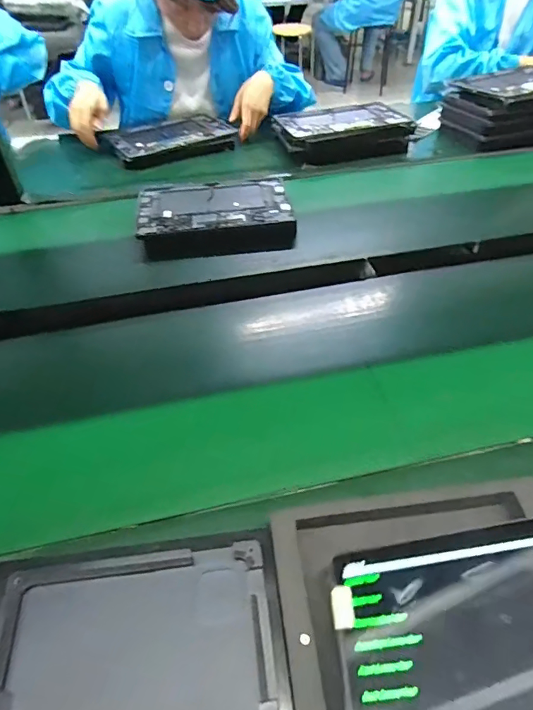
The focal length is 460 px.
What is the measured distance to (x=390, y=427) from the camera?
0.502m

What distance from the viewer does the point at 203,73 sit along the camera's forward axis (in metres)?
1.107

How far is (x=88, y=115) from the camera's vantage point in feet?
3.165

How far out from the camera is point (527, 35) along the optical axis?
1.350 m

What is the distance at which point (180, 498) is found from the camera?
1.487ft

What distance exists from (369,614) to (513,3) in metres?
1.638

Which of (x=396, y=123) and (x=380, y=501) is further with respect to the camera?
(x=396, y=123)

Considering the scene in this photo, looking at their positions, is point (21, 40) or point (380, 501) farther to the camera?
point (21, 40)

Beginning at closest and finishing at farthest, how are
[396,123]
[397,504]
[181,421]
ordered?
1. [397,504]
2. [181,421]
3. [396,123]

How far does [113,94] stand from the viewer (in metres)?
1.148

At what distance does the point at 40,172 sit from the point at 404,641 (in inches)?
54.36

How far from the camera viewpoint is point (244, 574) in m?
0.349

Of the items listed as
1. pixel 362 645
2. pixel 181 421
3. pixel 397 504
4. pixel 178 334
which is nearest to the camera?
pixel 362 645

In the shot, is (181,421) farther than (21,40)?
No

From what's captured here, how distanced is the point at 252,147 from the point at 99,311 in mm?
618

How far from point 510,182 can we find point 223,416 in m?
0.927

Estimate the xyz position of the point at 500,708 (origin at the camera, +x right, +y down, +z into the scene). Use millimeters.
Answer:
(130, 196, 255)

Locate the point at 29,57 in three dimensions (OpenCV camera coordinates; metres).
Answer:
(-0.597, -0.749, 1.158)

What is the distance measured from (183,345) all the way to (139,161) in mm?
470

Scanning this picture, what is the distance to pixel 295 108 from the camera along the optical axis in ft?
3.634

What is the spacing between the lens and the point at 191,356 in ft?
2.399

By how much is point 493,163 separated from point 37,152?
115.1 centimetres

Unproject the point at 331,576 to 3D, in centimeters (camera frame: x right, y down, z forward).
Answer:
(4.7, 16.1, 33.4)
